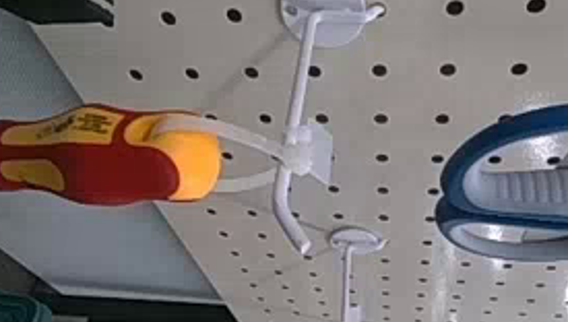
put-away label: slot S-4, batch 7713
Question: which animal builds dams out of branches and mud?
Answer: a beaver

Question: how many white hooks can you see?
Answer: there are two white hooks in view.

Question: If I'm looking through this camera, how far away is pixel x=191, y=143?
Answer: roughly 128 mm

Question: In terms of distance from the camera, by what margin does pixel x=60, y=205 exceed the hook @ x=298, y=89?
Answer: roughly 257 mm

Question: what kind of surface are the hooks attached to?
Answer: they're attached to a pale pegboard full of small round holes.

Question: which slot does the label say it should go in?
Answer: the label says slot S-4.

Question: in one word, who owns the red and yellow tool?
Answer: unknown

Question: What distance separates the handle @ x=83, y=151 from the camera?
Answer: roughly 131 mm

